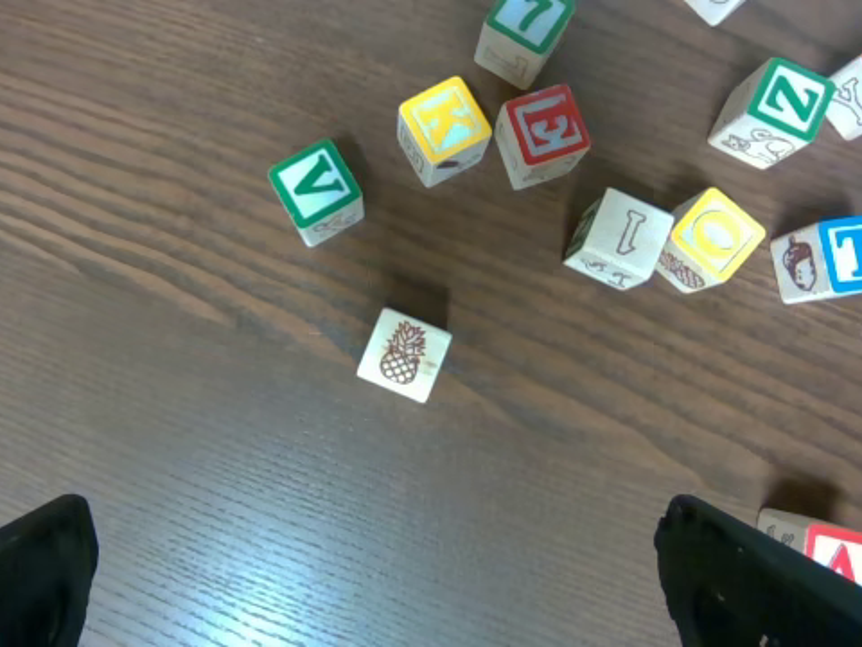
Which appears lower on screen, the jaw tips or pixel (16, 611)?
Pixel (16, 611).
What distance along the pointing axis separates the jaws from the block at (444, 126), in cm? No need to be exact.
About 18 cm.
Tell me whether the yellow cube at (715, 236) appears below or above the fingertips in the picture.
Above.
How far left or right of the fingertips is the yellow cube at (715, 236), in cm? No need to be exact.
Right by 14 cm.
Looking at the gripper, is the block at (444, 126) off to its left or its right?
Right.
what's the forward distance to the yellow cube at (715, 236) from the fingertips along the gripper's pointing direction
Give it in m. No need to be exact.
About 0.16 m.
